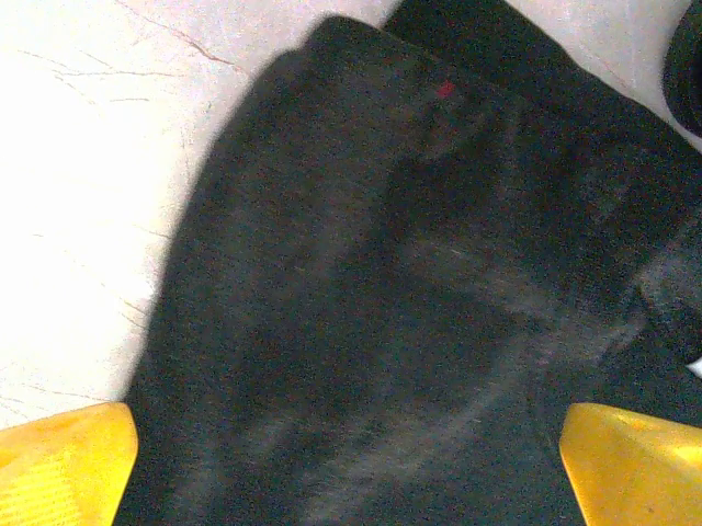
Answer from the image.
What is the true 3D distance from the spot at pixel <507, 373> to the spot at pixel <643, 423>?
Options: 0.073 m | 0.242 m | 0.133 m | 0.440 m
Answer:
0.073 m
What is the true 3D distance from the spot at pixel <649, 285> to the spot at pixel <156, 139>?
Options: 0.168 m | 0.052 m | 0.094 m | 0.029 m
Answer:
0.168 m
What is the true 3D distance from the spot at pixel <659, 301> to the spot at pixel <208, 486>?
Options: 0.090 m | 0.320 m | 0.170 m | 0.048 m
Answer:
0.170 m
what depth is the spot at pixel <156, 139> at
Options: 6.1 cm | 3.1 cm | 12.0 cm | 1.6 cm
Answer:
12.0 cm
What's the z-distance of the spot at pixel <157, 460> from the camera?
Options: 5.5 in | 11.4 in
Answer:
5.5 in
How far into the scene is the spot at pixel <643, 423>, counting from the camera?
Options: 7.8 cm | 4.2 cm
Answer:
7.8 cm
